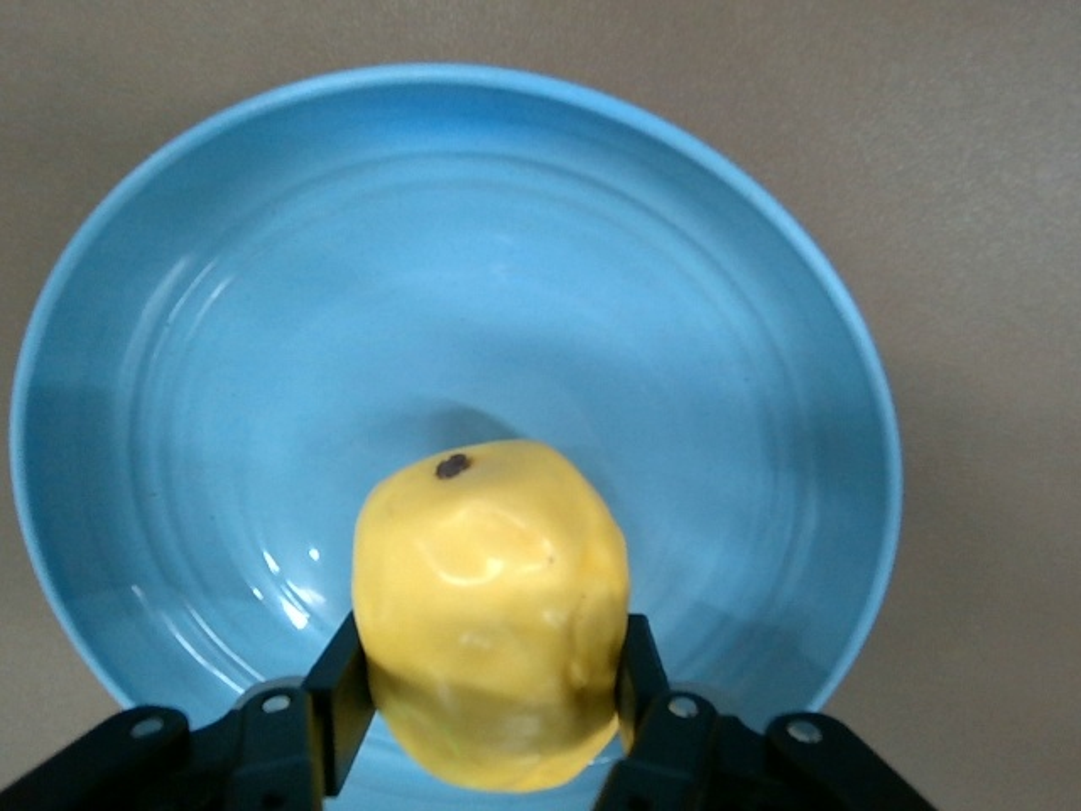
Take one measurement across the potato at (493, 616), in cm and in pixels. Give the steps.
Actual size ≈ 5.6 cm
Edge pixels: (355, 616), (627, 616)
Size in the image = 627 - 355 = 272 px
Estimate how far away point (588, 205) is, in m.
0.136
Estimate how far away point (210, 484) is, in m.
0.161
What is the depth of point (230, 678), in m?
0.178
